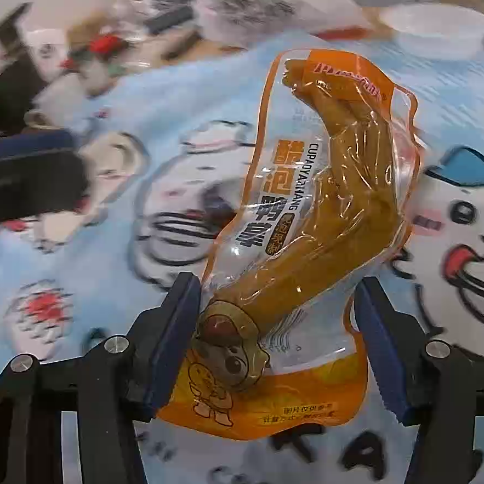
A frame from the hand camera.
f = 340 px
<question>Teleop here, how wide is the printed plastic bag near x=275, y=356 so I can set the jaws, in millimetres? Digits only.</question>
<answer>57</answer>
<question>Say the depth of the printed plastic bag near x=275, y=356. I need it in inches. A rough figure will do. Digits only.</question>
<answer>4</answer>
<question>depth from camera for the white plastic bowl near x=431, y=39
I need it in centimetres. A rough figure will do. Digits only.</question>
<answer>29</answer>
